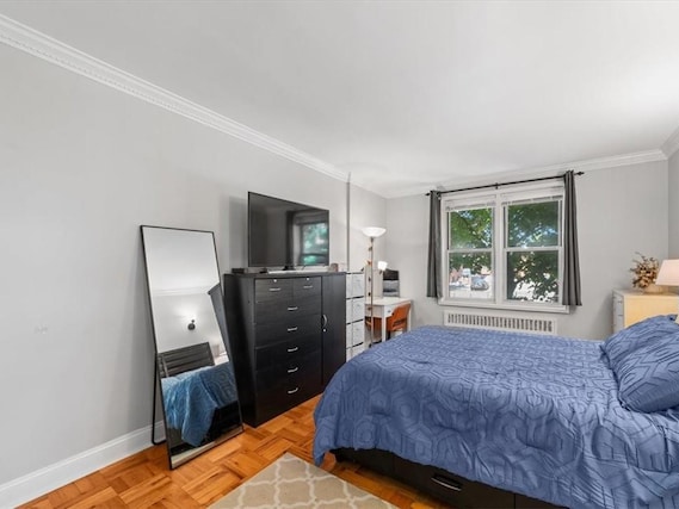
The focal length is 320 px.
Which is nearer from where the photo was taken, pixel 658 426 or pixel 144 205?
pixel 658 426

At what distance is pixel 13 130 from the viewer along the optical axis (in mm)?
1890

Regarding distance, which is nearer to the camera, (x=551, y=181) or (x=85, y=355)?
(x=85, y=355)

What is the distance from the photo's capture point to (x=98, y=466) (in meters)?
2.15

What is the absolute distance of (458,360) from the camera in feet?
6.91

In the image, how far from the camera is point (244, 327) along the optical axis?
2748 mm

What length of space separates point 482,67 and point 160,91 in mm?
2321

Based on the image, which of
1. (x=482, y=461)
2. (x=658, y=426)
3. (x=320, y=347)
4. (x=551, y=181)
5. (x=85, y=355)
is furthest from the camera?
(x=551, y=181)

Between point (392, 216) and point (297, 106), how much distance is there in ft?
10.3

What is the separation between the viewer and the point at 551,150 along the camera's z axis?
3556mm

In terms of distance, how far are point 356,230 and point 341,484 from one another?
11.0ft

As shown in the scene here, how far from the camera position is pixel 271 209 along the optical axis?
312cm

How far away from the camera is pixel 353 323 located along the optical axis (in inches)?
158

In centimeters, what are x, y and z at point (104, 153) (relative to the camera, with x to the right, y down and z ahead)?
(-158, -69, 224)

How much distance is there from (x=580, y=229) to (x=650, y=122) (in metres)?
1.44

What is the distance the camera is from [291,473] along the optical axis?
6.70 feet

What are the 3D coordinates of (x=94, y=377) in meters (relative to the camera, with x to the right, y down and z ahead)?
(-1.59, 0.81, 2.16)

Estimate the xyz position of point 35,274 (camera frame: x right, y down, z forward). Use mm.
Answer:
(-1763, 119, 1939)

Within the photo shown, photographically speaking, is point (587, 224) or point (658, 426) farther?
point (587, 224)

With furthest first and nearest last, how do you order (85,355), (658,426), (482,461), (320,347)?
1. (320,347)
2. (85,355)
3. (482,461)
4. (658,426)

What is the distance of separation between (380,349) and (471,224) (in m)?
3.22

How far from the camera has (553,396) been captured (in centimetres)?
151

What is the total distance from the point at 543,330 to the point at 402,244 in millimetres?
2364
